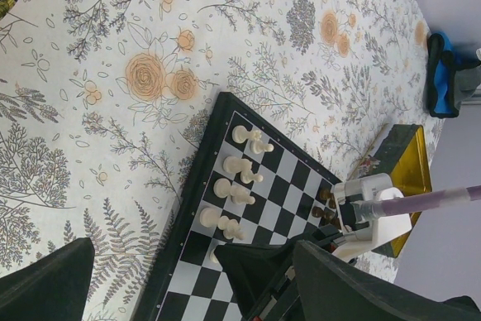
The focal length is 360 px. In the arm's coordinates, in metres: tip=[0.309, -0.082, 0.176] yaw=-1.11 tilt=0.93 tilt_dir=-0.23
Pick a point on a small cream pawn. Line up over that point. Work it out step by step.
Small cream pawn: at (260, 146)
Where the gripper would land: (56, 191)
Error right in the image ≈ 0.206 m
Error up in the image ≈ 0.030 m
Image right, in the arm's axes = (cos(yaw), sin(yaw)) = (cos(-1.11), sin(-1.11)) = (0.445, -0.896)
Image up, in the arm's axes = (-sin(yaw), cos(yaw)) = (0.896, 0.445)
Move = error right × image right + error up × image up = 0.206 × (0.445, -0.896) + 0.030 × (0.896, 0.445) = (0.119, -0.171) m
Goal = tip + move = (0.309, -0.082) + (0.119, -0.171) = (0.428, -0.253) m
Distance to move = √(0.119² + (-0.171)²) = 0.208 m
Lined up before the move (within 0.02 m)? 0.208 ≥ 0.02, so no
